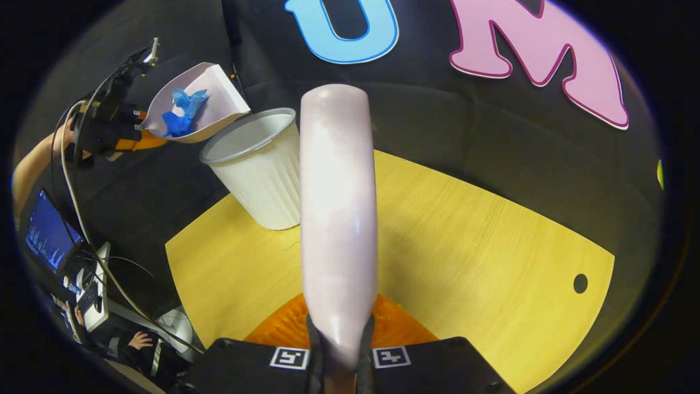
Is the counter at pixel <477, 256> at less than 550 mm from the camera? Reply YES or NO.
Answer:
YES
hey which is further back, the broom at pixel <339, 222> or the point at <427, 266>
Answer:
The point at <427, 266>
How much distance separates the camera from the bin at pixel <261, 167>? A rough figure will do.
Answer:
319 mm
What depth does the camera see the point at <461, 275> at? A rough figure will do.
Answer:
289 mm
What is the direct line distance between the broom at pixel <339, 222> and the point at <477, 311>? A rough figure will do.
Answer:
294 mm
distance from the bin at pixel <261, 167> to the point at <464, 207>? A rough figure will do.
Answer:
367 mm
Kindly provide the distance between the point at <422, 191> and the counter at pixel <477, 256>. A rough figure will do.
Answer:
184 mm
